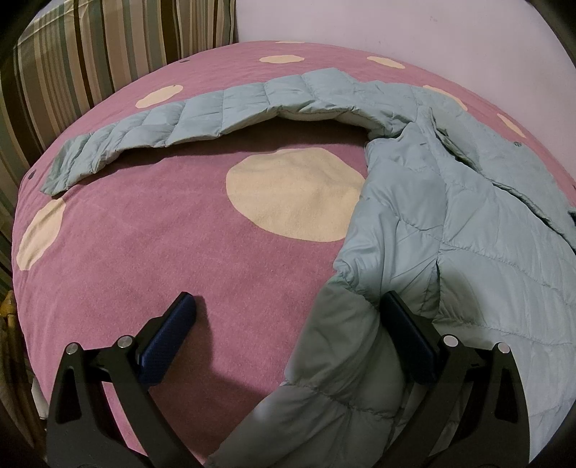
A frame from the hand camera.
distance camera point (162, 196) 14.8 centimetres.
Depth estimate for point (265, 248), please. 12.3 centimetres.
the depth at point (135, 141)? 15.9 centimetres.
So how far away from us is point (196, 400) in this picture? 7.5 centimetres.
